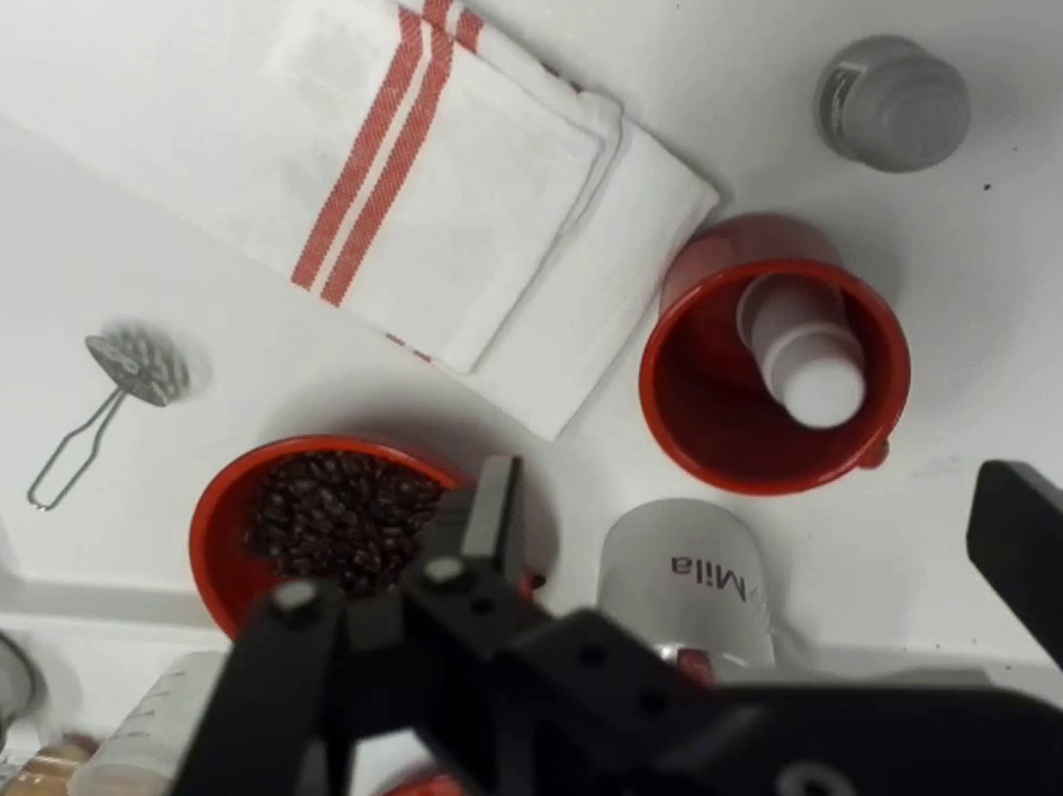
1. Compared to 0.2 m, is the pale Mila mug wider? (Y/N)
N
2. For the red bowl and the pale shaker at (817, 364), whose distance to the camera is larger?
red bowl
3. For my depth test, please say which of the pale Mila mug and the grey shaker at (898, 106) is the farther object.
pale Mila mug
